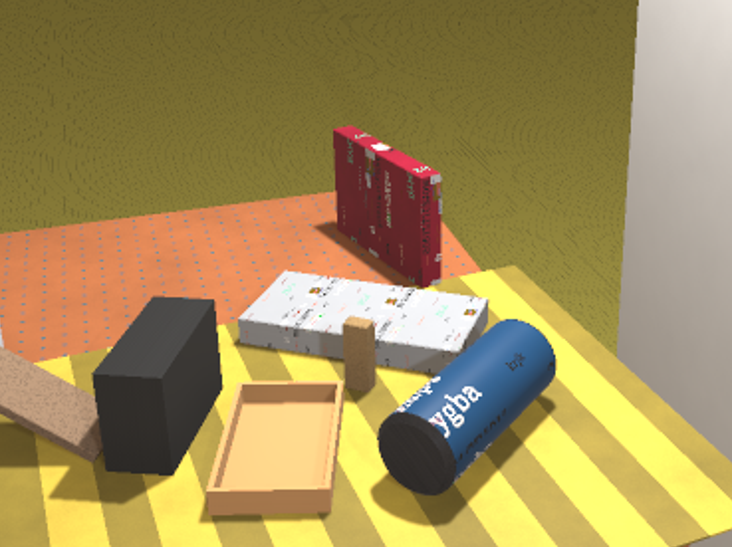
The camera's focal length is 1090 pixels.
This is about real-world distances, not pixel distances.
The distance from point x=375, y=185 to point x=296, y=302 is 13.3 cm.
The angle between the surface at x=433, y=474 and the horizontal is 89°.
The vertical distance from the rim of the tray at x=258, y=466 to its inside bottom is 1.3 cm.
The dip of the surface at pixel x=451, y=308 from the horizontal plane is 0°.
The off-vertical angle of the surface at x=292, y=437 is 90°.
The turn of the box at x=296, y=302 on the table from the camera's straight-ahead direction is 68°.
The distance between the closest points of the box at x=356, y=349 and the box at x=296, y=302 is 2.2 cm.
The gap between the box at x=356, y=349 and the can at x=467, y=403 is 5.7 cm.
